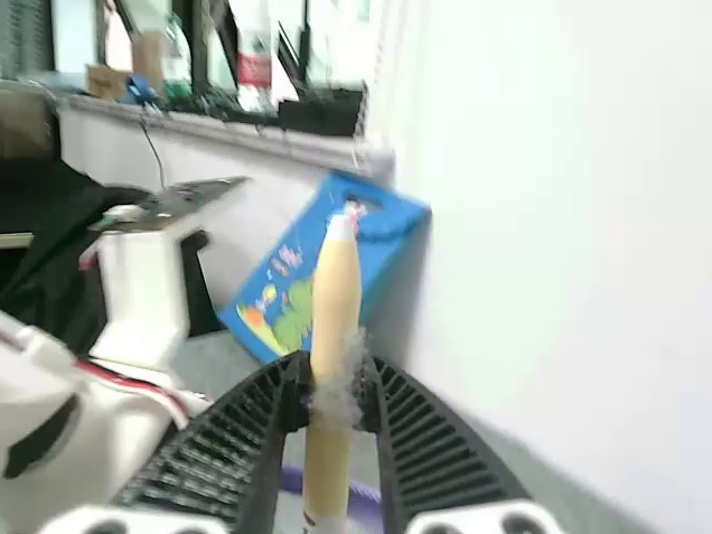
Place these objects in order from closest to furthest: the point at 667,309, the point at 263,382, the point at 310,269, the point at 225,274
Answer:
1. the point at 263,382
2. the point at 667,309
3. the point at 310,269
4. the point at 225,274

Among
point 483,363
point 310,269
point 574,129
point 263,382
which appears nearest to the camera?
point 263,382

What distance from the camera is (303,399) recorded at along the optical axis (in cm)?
11.8

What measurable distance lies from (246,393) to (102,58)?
7.327 ft

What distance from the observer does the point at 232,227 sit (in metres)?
1.028

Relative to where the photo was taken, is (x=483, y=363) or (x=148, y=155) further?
(x=148, y=155)

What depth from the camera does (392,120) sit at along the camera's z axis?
2.175 feet

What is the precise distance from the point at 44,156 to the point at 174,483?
248.0 centimetres

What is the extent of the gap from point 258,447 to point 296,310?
0.544 metres

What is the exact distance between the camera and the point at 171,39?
4.536ft

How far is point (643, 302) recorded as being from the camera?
17.28 inches

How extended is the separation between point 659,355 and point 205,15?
141.0 cm

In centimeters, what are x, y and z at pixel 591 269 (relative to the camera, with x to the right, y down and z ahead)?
(22.2, 0.2, 47.2)

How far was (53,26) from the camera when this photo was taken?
7.163 feet

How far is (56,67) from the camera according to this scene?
2234 mm

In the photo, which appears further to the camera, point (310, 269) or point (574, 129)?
point (310, 269)

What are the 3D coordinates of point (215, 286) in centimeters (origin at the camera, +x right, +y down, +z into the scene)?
(-30.3, 4.1, 109.7)

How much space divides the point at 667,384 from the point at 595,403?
0.228ft

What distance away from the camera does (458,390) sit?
599mm

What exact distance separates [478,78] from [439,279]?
0.764 ft

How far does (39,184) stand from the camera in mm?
1672

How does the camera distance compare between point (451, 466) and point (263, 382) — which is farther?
point (263, 382)

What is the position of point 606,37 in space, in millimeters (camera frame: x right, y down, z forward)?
(224, -206, 449)
